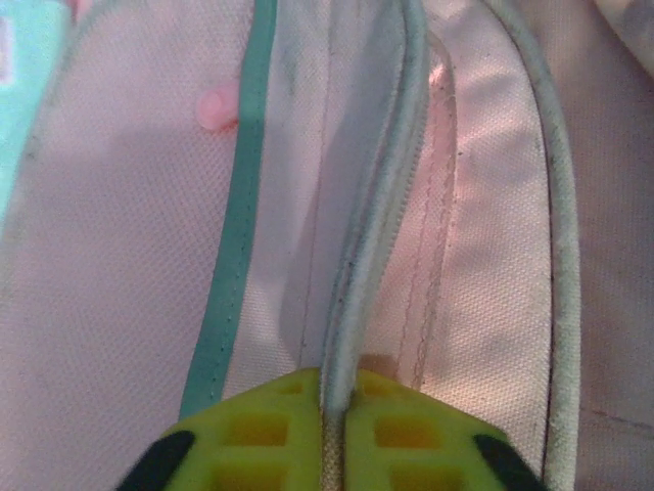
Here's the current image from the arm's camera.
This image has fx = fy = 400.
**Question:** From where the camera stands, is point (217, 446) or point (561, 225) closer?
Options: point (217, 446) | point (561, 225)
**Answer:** point (217, 446)

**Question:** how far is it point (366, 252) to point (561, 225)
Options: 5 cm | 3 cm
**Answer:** 5 cm

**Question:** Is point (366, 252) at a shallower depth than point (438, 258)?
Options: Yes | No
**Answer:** Yes

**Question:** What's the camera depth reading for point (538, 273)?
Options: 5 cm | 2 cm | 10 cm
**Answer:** 10 cm

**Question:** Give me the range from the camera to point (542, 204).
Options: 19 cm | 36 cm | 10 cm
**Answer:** 10 cm

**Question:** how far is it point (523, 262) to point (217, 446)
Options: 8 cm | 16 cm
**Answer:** 8 cm

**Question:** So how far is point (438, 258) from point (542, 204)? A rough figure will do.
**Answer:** 3 cm

